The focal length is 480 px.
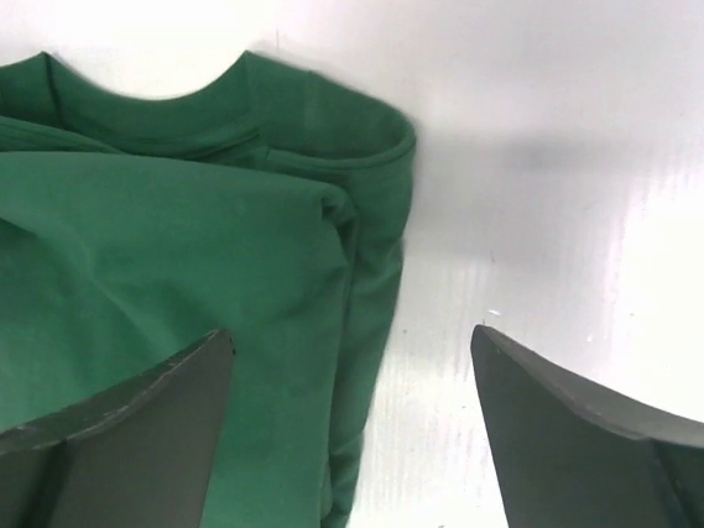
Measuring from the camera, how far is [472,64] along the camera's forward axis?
202 millimetres

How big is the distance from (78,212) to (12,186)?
4.0cm

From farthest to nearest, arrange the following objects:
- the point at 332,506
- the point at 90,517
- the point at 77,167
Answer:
1. the point at 332,506
2. the point at 77,167
3. the point at 90,517

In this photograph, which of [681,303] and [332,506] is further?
[332,506]

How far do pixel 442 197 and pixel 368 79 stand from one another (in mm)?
61

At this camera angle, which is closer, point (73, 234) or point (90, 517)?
point (90, 517)

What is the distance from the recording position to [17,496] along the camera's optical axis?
0.184 feet

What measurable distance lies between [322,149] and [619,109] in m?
0.12

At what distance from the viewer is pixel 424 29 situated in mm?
206

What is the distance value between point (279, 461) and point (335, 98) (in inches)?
6.68

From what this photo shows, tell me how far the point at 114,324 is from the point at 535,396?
0.22 metres

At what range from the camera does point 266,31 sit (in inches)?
9.07

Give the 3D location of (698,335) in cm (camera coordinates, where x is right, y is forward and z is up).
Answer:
(13.6, 18.8, -2.8)

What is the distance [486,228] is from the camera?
209mm

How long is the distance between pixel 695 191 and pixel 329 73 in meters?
0.16

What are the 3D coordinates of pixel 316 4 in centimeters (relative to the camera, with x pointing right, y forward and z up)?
(-1.6, 22.0, 11.5)

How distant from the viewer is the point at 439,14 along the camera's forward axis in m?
0.20

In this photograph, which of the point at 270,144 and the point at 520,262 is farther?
the point at 270,144

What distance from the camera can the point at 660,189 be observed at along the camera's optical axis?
0.608 feet

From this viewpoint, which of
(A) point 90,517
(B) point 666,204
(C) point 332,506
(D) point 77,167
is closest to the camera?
(A) point 90,517

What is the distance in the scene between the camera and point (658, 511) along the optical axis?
0.193 feet

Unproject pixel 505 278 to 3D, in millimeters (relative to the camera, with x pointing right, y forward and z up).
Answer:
(66, 209, -6)

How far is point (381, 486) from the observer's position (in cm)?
24.4
